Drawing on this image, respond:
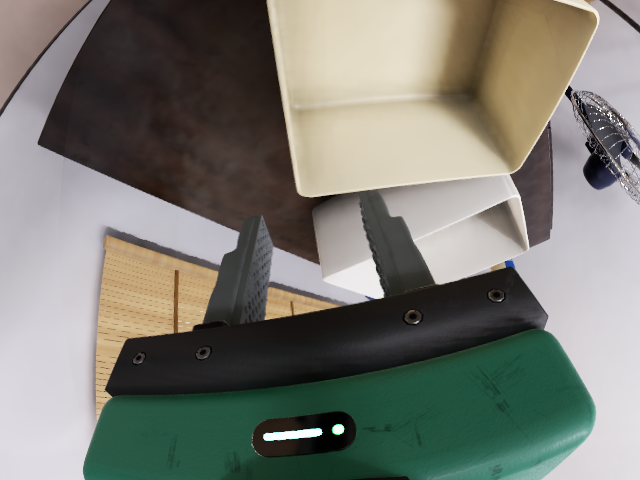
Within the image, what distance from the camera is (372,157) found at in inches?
10.73

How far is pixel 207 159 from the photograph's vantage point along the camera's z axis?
351 mm

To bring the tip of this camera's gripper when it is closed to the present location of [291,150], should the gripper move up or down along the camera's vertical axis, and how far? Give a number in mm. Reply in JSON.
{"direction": "up", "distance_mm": 48}

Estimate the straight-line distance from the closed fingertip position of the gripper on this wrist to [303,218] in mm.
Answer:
331

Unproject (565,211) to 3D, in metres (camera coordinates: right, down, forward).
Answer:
(0.818, -0.095, 0.895)

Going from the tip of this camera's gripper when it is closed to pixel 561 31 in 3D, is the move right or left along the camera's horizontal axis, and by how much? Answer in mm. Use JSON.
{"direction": "right", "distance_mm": 172}

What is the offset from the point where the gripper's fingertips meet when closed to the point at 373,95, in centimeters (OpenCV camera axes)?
(5.5, -13.2, 13.8)

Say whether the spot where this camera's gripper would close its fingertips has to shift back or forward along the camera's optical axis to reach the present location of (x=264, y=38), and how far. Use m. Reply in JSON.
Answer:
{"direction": "forward", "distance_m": 0.071}

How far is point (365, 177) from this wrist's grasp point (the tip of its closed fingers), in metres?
0.114

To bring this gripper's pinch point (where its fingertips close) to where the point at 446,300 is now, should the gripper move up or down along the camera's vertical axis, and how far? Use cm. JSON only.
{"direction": "down", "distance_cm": 2.4}

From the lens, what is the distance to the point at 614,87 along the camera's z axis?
0.832m

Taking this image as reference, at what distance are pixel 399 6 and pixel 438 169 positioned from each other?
0.142m

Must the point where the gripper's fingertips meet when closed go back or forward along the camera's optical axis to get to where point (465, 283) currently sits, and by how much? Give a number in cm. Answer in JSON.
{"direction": "back", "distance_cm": 9.0}

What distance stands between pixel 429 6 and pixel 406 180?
15.2 centimetres

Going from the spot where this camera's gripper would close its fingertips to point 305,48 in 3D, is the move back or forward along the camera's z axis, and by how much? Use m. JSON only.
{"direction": "forward", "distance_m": 0.082}

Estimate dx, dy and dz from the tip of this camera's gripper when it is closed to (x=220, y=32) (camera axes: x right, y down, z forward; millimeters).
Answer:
(-77, -156, 58)

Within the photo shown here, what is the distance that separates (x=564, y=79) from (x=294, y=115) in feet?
0.770

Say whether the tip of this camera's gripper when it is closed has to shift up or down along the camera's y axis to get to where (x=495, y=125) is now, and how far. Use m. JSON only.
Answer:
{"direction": "up", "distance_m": 0.101}

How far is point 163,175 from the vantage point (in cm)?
36.0

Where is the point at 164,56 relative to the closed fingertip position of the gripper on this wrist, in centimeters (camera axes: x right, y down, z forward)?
(-12.8, -14.5, 6.4)
